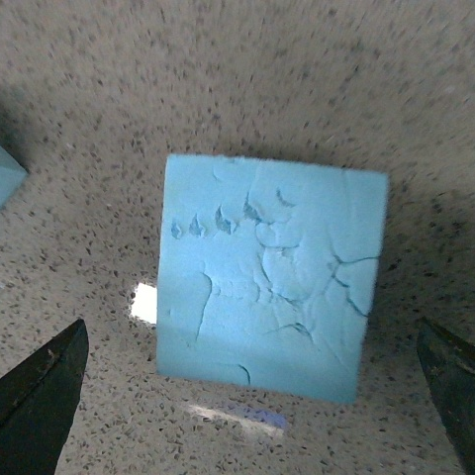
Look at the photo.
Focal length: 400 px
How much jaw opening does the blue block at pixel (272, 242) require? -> approximately 5.5 centimeters
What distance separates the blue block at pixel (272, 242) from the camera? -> approximately 10.1 centimeters
